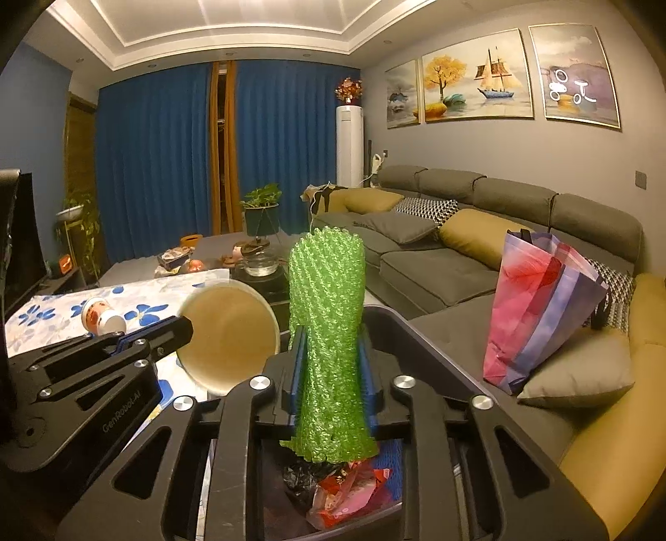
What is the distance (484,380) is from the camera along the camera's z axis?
0.55 m

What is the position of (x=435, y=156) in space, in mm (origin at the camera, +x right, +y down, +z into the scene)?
(998, -1114, 2147)

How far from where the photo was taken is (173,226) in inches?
108.12

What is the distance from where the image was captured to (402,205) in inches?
82.57

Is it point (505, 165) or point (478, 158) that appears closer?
point (505, 165)

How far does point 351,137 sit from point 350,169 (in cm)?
42.9

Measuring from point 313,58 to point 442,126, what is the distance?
6.516 ft

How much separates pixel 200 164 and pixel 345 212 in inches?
73.15

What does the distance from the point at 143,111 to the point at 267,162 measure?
6.112 ft

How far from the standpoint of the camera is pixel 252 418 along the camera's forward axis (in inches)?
2.51

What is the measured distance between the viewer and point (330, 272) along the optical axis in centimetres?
13.5

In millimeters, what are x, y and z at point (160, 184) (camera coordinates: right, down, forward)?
(-2071, -1065, 2501)

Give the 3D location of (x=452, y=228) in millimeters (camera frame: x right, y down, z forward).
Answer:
(796, -287, 1539)

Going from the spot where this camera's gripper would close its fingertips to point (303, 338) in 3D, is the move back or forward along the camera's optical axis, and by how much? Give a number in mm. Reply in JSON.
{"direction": "back", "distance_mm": 22}

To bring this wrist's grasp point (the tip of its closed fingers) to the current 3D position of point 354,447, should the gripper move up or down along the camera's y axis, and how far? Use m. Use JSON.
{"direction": "down", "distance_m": 0.031}

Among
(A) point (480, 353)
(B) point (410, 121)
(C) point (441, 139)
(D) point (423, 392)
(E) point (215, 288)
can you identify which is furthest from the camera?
(B) point (410, 121)

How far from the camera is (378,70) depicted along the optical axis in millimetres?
2533

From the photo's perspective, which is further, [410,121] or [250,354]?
[410,121]

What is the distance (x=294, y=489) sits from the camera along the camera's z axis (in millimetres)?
257

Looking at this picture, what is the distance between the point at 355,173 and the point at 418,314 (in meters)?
2.36

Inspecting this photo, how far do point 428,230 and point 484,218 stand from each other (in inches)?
15.56

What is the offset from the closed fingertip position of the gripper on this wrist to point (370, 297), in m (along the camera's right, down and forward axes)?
(0.272, 0.133, 1.624)

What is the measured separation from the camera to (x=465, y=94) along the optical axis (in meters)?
1.57

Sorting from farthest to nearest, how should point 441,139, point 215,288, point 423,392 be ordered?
point 441,139
point 215,288
point 423,392

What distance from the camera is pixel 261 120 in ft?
8.95

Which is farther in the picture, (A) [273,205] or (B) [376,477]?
(A) [273,205]

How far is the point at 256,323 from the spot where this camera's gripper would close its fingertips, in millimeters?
53
